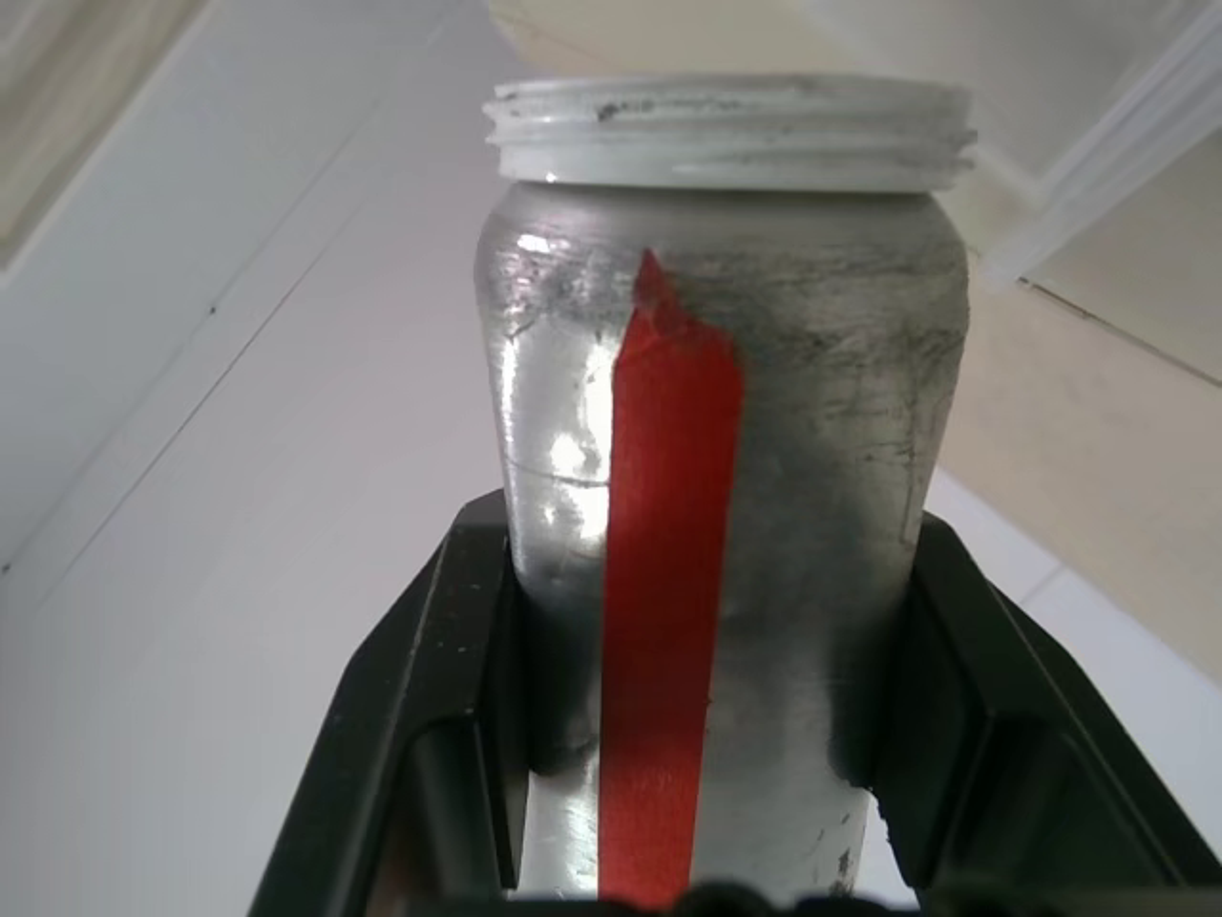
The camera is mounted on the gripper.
Question: what is distance of the lid @ <778, 132> to the camera
I need it in inches.
Answer: 2.2 inches.

Question: What is the longest dimension of the lid @ <778, 132> in inches?
Answer: 1.5 inches.

Question: How far does the silver-grey jar @ <837, 287> lie from the point of view of this shot in inches?
Answer: 2.3 inches.

